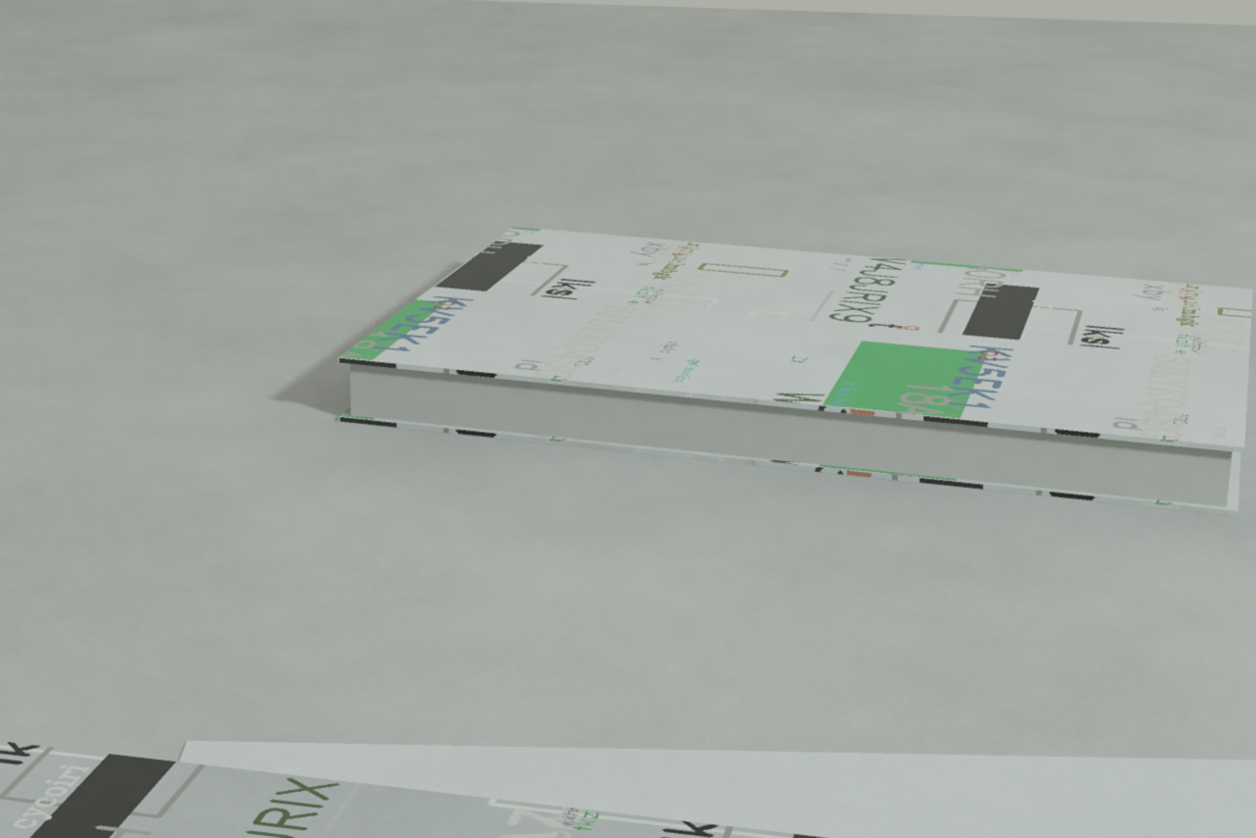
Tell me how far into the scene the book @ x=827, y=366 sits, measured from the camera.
about 0.475 m
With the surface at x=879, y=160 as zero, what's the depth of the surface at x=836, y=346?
about -0.240 m
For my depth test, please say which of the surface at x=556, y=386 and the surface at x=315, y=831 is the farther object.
the surface at x=556, y=386
